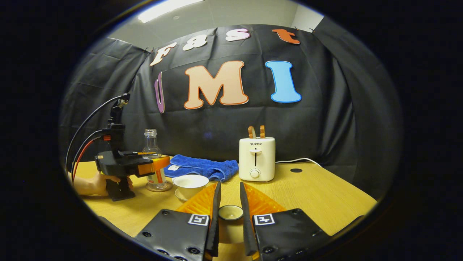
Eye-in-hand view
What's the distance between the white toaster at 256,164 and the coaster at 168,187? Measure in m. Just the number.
0.300

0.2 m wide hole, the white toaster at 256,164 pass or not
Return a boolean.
True

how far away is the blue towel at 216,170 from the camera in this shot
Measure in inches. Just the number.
16.2

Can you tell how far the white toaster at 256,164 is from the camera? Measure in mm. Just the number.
358

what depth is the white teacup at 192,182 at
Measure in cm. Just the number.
25.8

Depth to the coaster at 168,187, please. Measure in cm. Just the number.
28.1

